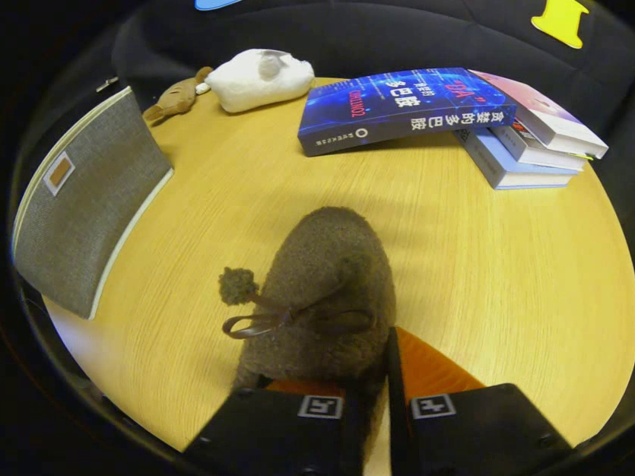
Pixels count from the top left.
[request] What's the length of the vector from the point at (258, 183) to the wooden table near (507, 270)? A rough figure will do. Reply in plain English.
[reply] Around 28 centimeters.
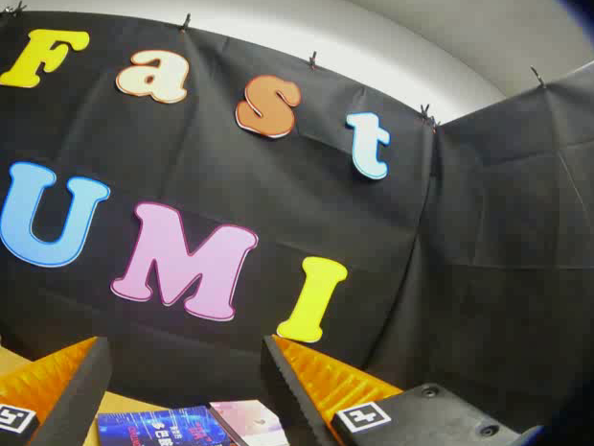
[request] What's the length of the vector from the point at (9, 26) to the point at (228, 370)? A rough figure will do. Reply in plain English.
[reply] Around 178 centimeters.
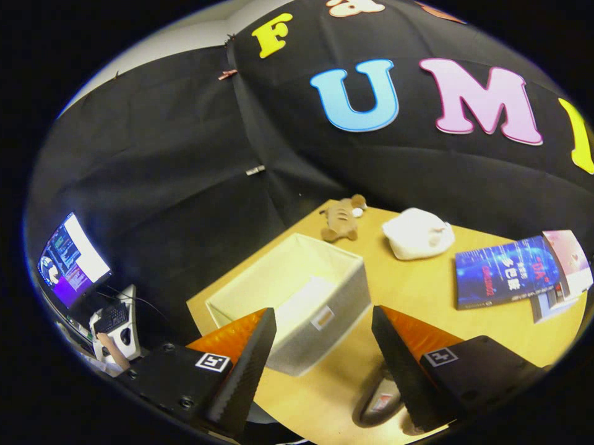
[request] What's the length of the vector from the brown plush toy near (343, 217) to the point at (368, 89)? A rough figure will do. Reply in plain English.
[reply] Around 53 centimeters.
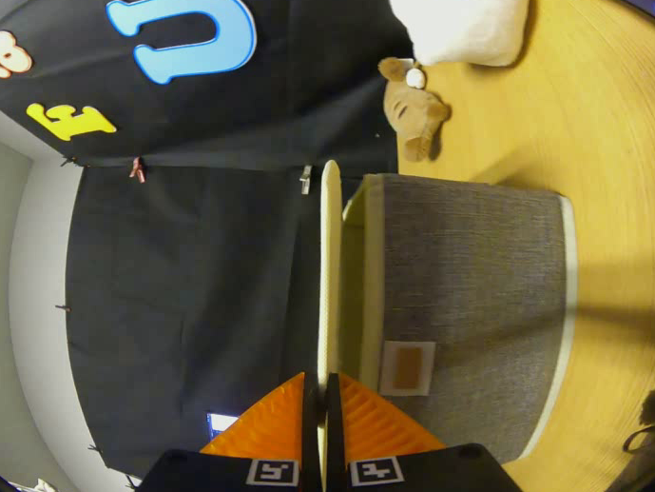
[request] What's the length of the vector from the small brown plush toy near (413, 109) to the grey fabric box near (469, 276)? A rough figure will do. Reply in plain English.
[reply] Around 37 centimeters.
